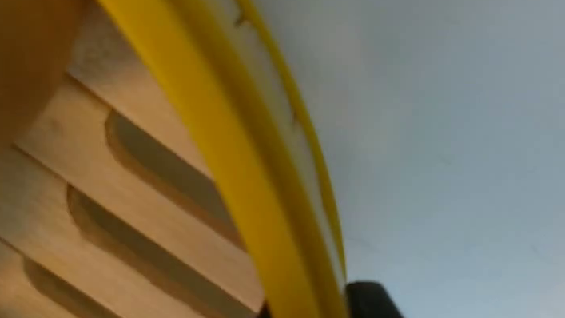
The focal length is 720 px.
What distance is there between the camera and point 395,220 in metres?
0.155

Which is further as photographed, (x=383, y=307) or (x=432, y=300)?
(x=432, y=300)

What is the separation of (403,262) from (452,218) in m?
0.014

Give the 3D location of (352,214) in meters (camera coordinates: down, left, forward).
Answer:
(0.012, -0.015, 0.154)

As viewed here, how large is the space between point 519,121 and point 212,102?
0.326ft

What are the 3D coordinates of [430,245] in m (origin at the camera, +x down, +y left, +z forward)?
(0.019, -0.032, 0.157)

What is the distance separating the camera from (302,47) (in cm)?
14.0

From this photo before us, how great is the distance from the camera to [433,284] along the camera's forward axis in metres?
0.161

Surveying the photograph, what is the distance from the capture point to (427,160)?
0.150 metres

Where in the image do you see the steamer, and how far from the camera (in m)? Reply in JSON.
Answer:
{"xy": [173, 55], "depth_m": 0.064}

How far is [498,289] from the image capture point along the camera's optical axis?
16.2 centimetres

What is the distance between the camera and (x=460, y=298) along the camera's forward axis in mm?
163

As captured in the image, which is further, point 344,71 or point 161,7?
point 344,71

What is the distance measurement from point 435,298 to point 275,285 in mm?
99

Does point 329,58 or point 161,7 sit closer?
point 161,7

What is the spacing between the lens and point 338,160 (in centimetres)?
14.9

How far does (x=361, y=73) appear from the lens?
0.467 feet

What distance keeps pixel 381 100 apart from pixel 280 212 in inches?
3.17
